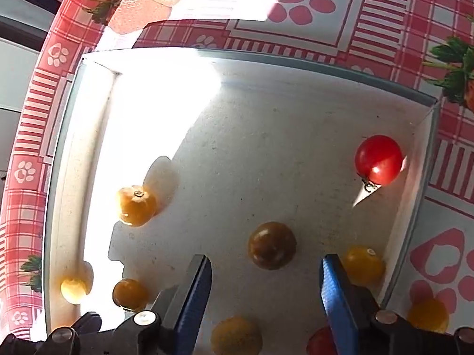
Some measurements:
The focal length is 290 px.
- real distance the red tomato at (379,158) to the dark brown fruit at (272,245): 6 centimeters
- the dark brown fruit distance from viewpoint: 13 centimeters
